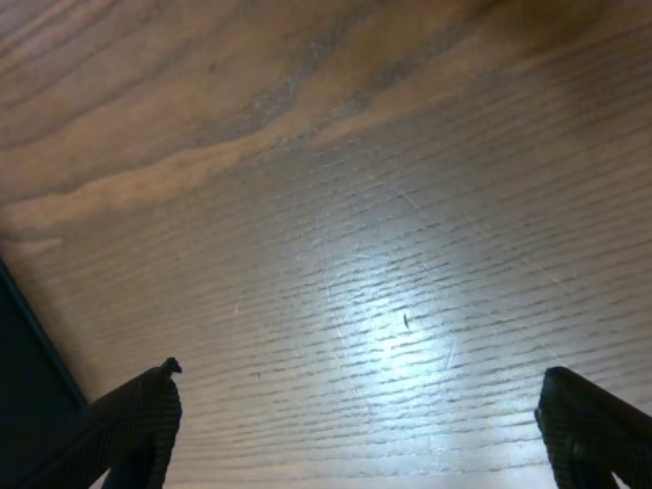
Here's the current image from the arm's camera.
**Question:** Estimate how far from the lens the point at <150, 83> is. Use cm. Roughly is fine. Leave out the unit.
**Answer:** 18

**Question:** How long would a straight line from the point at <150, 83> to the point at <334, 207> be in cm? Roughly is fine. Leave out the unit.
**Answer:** 9

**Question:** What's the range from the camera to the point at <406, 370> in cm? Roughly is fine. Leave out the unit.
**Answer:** 19

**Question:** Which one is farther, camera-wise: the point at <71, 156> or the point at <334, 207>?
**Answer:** point at <71, 156>

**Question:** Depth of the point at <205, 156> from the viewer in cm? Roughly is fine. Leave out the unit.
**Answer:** 19

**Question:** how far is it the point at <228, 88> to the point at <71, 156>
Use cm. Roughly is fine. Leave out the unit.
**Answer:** 9

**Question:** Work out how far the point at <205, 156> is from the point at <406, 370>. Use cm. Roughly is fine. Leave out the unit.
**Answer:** 13

